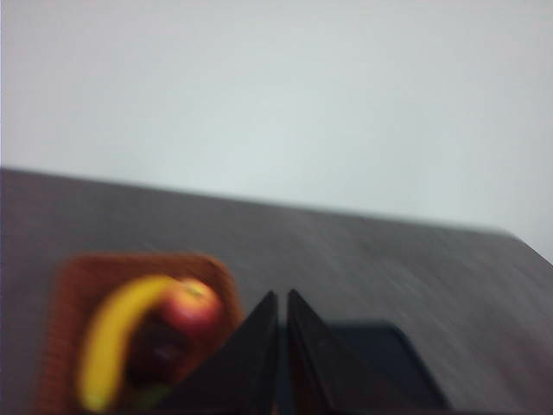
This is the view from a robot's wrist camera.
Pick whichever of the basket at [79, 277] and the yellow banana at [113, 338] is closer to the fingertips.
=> Go with the yellow banana.
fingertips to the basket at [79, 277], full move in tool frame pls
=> You'd move 9.3 inches to the left, 6.5 inches down and 11.6 inches forward.
